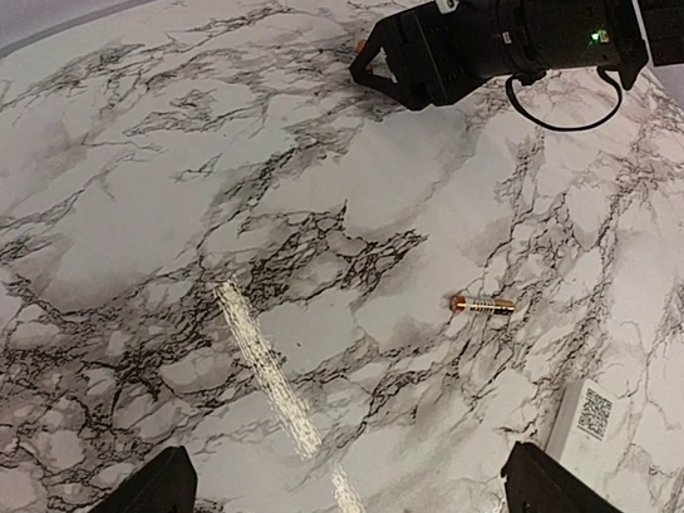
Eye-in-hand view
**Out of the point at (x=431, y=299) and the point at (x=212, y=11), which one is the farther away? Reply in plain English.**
Between the point at (x=431, y=299) and the point at (x=212, y=11), the more distant from the lens is the point at (x=212, y=11).

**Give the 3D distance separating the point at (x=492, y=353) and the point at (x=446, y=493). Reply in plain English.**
Measured in 3D, the distance from the point at (x=492, y=353) to the point at (x=446, y=493) is 9.3 cm.

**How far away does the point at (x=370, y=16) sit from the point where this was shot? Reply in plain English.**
The scene depth at the point at (x=370, y=16) is 37.0 cm.

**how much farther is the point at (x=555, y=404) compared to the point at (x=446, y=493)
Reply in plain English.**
The extra depth of the point at (x=555, y=404) over the point at (x=446, y=493) is 3.6 cm.

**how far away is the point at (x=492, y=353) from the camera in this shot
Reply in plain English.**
The estimated depth of the point at (x=492, y=353) from the camera is 25.4 cm.

